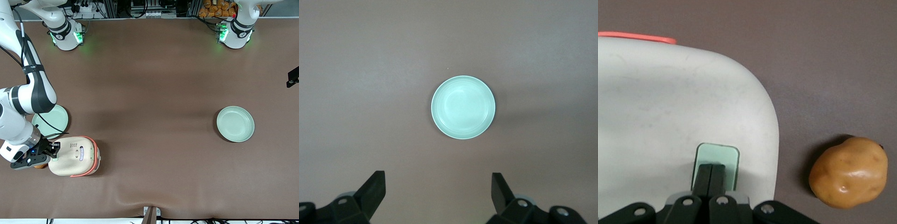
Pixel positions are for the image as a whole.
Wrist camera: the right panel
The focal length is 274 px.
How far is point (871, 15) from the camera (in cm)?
35.6
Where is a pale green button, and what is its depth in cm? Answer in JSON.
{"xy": [718, 156], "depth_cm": 15.8}
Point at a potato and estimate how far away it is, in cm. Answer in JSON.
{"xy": [849, 171], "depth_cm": 28.7}
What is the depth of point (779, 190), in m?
0.34
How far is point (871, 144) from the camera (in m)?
0.30
